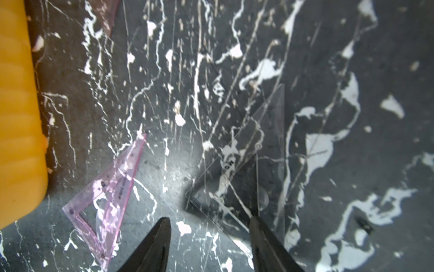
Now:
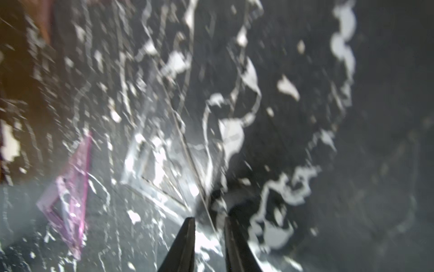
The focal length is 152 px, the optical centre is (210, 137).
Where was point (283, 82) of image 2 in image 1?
[388, 100]
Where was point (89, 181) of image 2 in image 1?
[134, 187]
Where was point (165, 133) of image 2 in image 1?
[239, 142]
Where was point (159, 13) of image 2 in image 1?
[253, 17]
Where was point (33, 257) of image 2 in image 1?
[45, 265]
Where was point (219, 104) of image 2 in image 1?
[309, 116]
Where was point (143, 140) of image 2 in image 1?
[211, 147]
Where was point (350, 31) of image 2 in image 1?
out of view
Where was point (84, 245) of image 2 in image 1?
[114, 255]
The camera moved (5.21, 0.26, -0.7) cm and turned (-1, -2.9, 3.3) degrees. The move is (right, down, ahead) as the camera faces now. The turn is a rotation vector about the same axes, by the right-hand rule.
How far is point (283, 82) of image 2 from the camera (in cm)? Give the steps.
Match in image 1: (388, 100)
Lens distortion: small
With the camera's turn undone = (388, 100) rotated by (1, 2.9, -3.3) degrees = (406, 84)
Disparity in x = 406 − 283 = 123 px
Pixels from centre = 406 − 210 = 196 px
Depth = (focal length × move right − pixels from centre × move ahead) / disparity = (152 × 5.21 − 196 × (-0.7)) / 123 = (791.92 − (-137.2)) / 123 = 929.12 / 123 = 7.6 cm
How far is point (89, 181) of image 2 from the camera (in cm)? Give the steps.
Match in image 1: (134, 187)
Lens distortion: small
With the camera's turn undone = (134, 187) rotated by (1, 2.9, -3.3) degrees = (147, 187)
Disparity in x = 147 − 89 = 58 px
Pixels from centre = 147 − 210 = -63 px
Depth = (focal length × move right − pixels from centre × move ahead) / disparity = (152 × 5.21 − (-63) × (-0.7)) / 58 = (791.92 − 44.1) / 58 = 747.82 / 58 = 12.9 cm
